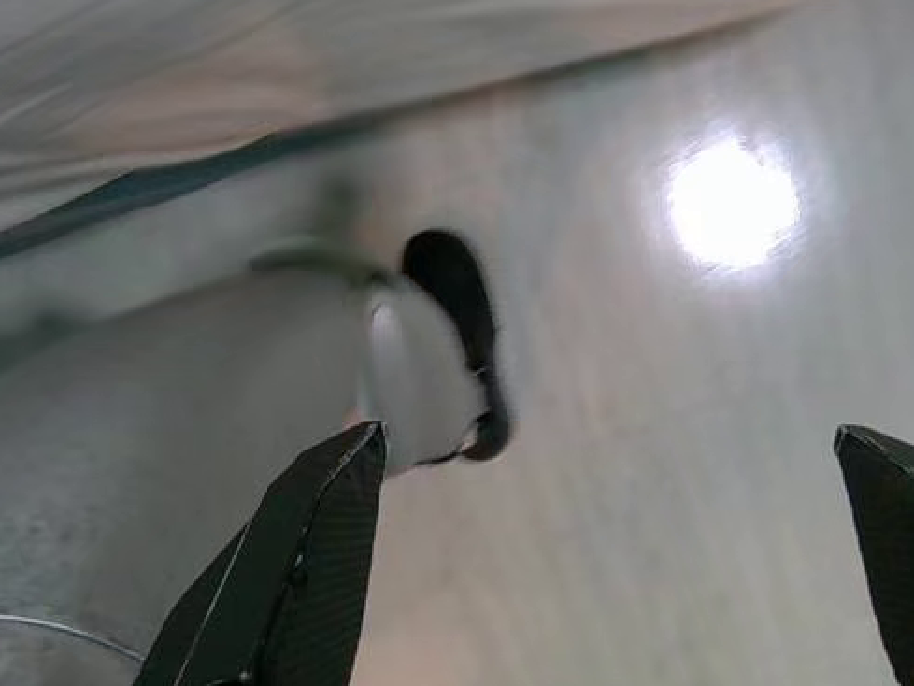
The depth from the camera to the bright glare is 0.600 metres.
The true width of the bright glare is 0.103 metres.
